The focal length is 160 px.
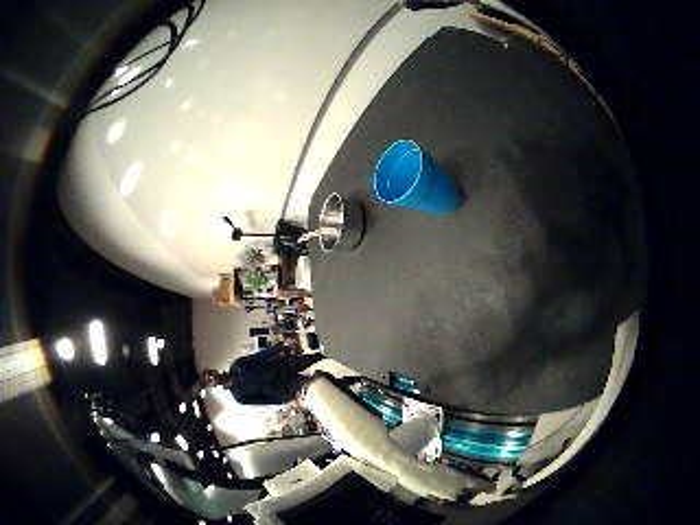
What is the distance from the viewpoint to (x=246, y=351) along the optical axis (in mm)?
4303

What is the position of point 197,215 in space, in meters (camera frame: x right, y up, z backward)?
(-1.086, 0.305, -0.915)

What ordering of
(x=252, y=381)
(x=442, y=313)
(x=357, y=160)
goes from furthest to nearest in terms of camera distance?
1. (x=252, y=381)
2. (x=357, y=160)
3. (x=442, y=313)

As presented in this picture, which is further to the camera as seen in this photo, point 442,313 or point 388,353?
point 388,353

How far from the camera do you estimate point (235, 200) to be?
89.3 centimetres

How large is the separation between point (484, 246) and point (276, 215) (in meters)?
1.218

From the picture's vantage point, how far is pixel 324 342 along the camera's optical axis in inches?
27.25

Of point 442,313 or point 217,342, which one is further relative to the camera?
point 217,342

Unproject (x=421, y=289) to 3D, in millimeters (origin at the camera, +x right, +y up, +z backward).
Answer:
(138, -61, -305)

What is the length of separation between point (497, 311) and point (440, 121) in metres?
0.360

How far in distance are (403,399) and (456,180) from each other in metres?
0.568

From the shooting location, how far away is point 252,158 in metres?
0.658

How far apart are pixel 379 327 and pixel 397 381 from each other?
0.499 ft

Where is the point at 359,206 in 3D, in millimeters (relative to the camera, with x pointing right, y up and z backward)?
(32, 156, -498)

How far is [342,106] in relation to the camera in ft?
1.641

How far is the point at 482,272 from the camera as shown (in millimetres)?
206

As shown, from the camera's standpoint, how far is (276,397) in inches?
41.84

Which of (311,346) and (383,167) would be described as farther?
(311,346)

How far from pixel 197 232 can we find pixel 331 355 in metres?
1.441

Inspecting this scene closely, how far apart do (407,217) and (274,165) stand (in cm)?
73.6

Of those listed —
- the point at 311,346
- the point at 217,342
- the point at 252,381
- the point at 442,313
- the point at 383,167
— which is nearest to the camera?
the point at 383,167

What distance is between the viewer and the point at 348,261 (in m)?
0.555

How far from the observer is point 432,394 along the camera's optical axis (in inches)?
9.51
